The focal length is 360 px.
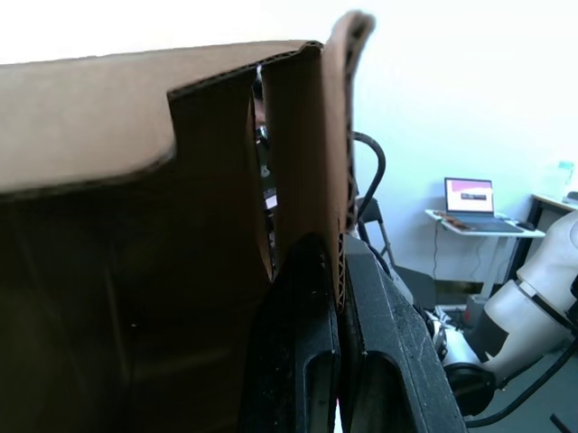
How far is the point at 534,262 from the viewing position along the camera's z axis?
31.4 cm

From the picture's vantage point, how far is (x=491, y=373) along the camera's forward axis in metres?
0.328

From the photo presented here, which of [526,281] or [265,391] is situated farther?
[526,281]

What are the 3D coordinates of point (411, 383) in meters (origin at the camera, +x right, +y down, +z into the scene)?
(0.020, 0.027, 0.057)

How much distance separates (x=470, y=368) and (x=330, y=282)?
0.329m

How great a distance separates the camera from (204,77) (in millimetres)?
61

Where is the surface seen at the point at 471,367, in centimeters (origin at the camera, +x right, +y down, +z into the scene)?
(17.0, 14.2, 32.8)

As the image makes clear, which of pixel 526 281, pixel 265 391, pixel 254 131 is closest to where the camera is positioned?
pixel 265 391

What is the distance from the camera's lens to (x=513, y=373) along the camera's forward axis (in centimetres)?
32.5

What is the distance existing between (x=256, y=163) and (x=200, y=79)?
8.9 centimetres

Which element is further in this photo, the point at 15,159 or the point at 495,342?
the point at 495,342

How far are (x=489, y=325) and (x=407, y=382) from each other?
334 mm

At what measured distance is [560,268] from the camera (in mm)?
292

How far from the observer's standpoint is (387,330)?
0.062 metres

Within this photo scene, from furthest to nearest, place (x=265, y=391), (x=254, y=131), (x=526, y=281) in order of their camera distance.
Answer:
1. (x=526, y=281)
2. (x=254, y=131)
3. (x=265, y=391)

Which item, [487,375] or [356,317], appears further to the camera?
[487,375]

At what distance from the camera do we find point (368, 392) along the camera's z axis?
6.1cm

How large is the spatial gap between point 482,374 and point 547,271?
112 millimetres

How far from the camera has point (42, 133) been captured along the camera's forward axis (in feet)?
0.223

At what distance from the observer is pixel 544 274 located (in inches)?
11.84

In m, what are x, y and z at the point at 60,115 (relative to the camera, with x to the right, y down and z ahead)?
(-0.046, -0.020, 0.071)

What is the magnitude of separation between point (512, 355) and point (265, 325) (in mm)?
344

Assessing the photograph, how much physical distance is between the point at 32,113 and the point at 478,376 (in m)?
0.383
